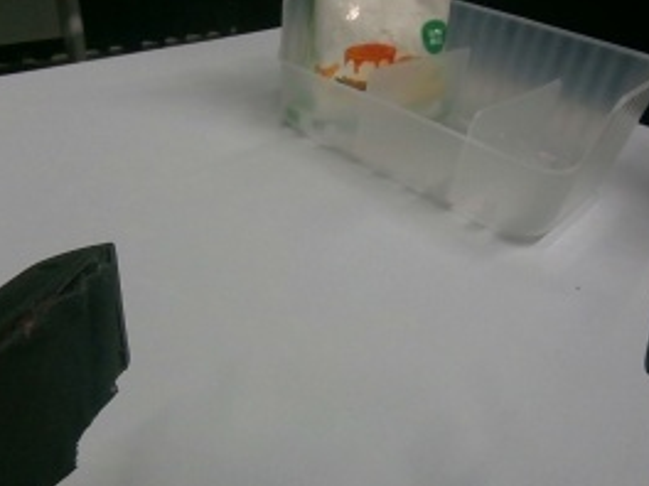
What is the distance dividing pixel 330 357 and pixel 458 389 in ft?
0.178

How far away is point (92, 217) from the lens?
284 millimetres

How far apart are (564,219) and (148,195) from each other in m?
0.249

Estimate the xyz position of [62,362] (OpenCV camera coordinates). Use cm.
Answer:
(-3.4, 1.5, 6.9)

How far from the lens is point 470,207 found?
317mm

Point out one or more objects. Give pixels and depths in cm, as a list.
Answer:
- bin [505, 106]: 31.4 cm

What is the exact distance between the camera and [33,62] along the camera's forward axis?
200.5cm

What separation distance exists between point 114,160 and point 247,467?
0.227 metres

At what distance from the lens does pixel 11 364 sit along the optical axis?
6.0 cm

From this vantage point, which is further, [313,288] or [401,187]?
[401,187]

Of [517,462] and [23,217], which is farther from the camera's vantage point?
[23,217]

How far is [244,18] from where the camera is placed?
154.4 cm

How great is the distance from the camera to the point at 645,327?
10.28 inches

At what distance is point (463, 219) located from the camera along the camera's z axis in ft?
1.066

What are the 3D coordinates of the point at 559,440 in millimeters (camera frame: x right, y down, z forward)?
(90, 76, 201)

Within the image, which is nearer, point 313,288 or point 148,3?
point 313,288

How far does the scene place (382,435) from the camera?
7.69 inches

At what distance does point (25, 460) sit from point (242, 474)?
4.95 inches
